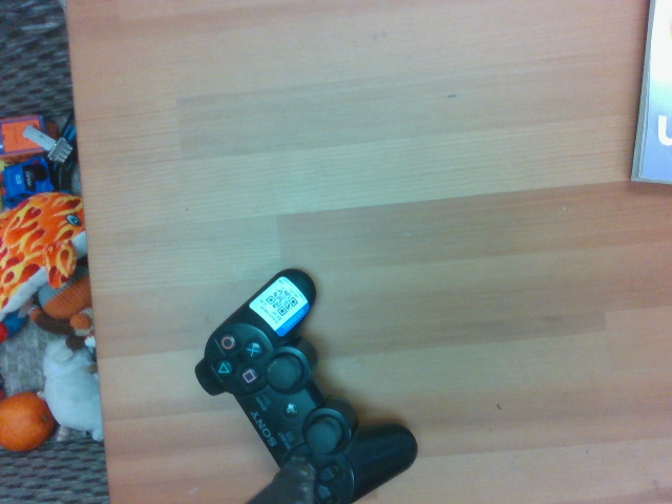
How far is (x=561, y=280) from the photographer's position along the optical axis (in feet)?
1.453

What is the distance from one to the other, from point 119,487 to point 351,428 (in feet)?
0.582

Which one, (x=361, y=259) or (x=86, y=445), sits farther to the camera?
(x=86, y=445)

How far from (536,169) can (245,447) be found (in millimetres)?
281

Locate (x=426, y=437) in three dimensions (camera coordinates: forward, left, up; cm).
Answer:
(44.5, -6.2, -13.4)

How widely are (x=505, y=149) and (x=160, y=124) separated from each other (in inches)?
9.57

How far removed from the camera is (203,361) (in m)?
0.414

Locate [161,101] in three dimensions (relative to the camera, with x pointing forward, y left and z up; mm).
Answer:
(453, 125, 102)

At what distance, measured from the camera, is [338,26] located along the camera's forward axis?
450 millimetres

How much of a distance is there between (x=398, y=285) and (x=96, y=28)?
0.920 feet

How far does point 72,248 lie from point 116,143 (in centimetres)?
41.8

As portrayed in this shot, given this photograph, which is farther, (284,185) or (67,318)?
(67,318)

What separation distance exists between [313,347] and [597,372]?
7.76 inches

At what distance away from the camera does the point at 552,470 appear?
442mm

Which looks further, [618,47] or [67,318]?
[67,318]

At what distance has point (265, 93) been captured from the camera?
450 mm

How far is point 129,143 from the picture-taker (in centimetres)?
45.3

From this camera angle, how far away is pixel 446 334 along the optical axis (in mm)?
445

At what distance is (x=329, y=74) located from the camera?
1.474ft

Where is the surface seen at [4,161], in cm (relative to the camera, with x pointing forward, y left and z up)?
(88.8, 46.0, 11.6)

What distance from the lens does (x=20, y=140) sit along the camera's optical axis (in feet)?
2.824
